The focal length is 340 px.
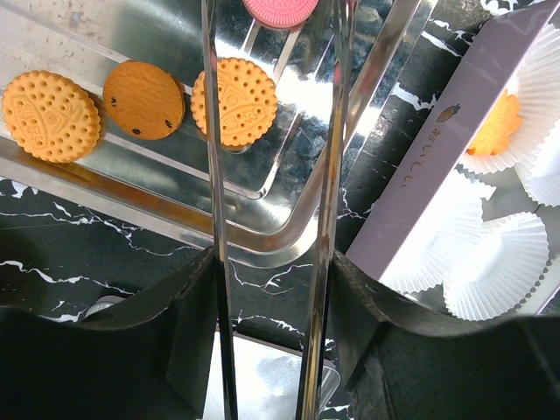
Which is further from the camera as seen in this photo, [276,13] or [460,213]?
[460,213]

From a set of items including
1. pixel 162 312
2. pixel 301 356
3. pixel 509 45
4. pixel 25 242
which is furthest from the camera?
pixel 301 356

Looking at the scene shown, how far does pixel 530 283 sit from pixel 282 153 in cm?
18.8

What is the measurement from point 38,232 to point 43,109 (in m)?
0.08

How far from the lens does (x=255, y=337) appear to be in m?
0.26

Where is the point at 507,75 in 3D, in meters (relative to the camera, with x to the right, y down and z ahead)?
(0.114, -0.069, 0.170)

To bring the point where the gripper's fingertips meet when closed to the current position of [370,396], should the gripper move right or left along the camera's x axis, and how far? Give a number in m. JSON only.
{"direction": "right", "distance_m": 0.023}

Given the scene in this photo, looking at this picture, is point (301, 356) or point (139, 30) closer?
point (139, 30)

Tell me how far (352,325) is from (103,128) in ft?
0.59

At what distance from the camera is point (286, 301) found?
252mm

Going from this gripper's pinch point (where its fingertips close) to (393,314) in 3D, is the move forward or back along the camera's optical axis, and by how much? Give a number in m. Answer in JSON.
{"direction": "back", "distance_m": 0.070}

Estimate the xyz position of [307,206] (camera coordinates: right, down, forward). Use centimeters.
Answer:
(1.7, -0.5, 22.4)

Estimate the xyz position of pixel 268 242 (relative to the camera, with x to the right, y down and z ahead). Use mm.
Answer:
(-9, 20, 229)

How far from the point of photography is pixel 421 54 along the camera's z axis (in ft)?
0.68

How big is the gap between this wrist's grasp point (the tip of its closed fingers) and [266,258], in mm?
78

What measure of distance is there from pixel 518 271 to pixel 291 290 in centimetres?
16.0

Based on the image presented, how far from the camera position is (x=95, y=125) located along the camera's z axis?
0.19m

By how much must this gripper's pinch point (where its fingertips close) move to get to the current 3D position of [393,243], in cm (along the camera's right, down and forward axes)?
(6.7, -0.2, 4.8)

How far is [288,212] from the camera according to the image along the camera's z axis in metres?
0.23

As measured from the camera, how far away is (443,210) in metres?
0.22

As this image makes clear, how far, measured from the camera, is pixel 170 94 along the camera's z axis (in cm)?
19.1

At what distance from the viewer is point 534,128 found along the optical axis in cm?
20.4

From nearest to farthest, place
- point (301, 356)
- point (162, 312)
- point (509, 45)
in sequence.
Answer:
point (162, 312), point (509, 45), point (301, 356)

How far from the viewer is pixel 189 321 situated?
8.8 cm

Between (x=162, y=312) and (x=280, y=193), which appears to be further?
(x=280, y=193)

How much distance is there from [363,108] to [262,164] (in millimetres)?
70
